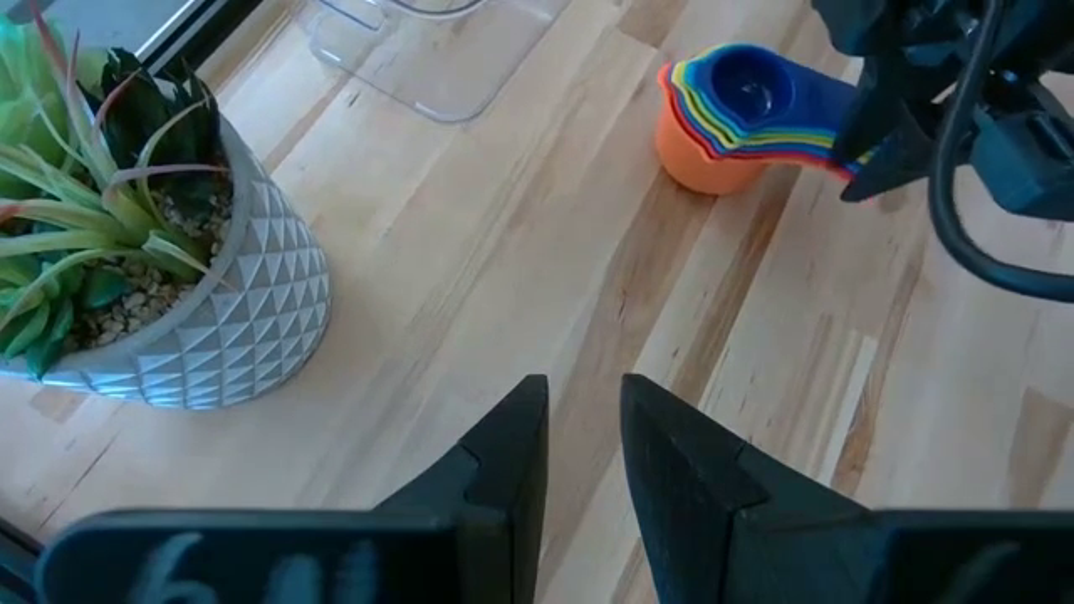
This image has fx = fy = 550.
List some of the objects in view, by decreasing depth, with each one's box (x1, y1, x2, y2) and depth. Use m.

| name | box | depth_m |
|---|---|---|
| clear plastic tray | [309, 0, 569, 122] | 0.396 |
| potted succulent plant | [0, 13, 329, 408] | 0.192 |

